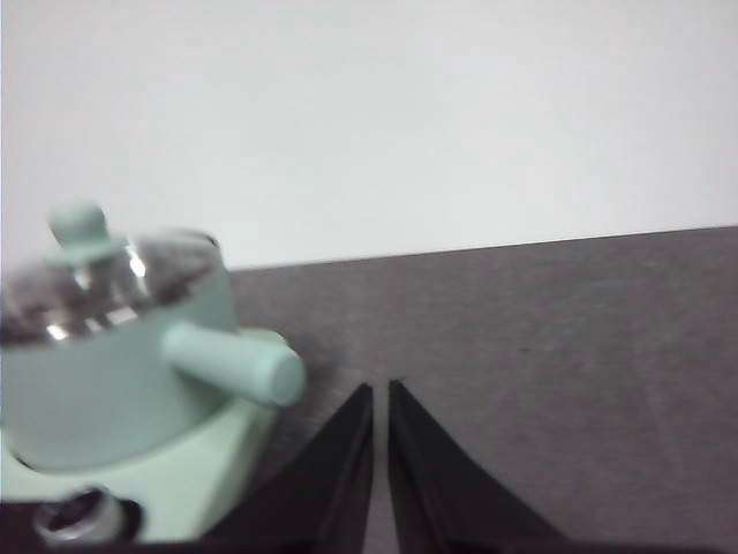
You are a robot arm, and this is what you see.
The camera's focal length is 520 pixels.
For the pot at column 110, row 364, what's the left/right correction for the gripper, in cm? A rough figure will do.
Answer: left: 15 centimetres
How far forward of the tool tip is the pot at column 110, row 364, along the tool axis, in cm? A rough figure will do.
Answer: 14 centimetres
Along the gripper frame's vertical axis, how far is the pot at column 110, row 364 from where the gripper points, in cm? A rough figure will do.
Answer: down: 8 centimetres
